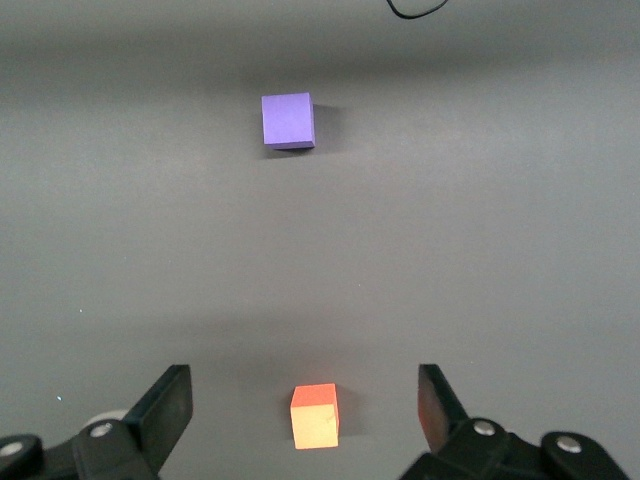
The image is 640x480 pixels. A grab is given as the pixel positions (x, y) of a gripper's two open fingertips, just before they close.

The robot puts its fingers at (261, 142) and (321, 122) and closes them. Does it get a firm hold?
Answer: Yes

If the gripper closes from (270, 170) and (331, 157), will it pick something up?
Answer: No

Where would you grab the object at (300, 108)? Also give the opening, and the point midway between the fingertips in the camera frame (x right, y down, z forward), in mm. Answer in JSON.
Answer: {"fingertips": [[260, 125], [320, 121]], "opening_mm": 81, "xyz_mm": [-43, -157, 517]}

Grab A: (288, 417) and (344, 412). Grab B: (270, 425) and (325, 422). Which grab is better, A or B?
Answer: A

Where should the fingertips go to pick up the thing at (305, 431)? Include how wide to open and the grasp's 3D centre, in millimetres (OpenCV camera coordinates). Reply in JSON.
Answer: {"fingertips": [[288, 416], [344, 413]], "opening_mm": 81, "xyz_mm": [-9, 252, 560]}

